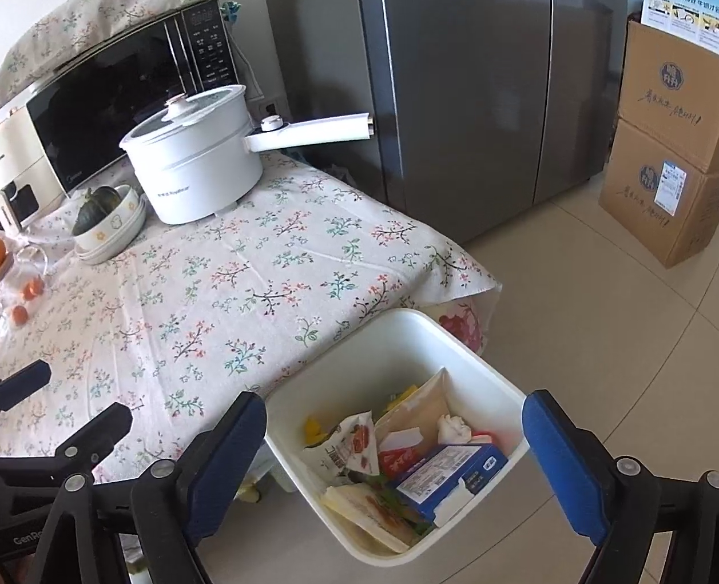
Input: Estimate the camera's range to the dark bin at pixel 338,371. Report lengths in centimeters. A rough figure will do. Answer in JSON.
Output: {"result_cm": null}
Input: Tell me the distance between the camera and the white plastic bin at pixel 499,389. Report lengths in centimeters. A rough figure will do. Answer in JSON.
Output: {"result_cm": 33}
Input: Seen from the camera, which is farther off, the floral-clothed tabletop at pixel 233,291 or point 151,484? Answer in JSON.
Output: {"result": "floral-clothed tabletop at pixel 233,291"}
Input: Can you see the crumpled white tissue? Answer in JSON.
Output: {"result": true}
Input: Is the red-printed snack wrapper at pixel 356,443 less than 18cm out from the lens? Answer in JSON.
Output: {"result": false}
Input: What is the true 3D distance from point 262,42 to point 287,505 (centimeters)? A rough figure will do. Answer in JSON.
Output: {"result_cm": 113}
